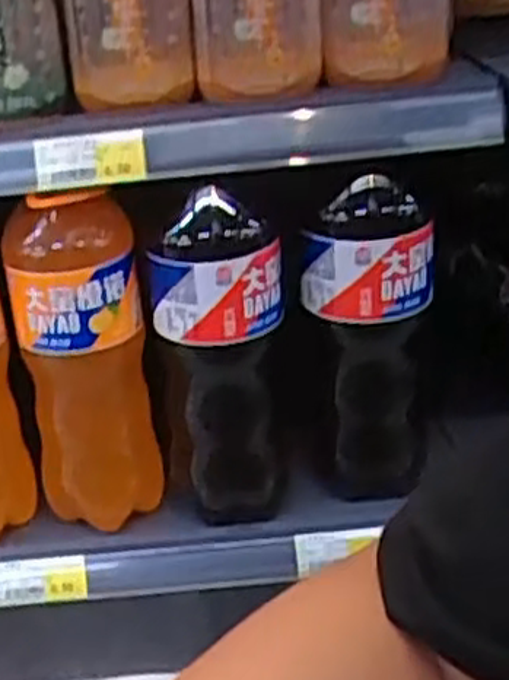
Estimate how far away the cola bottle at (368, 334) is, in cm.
87.3
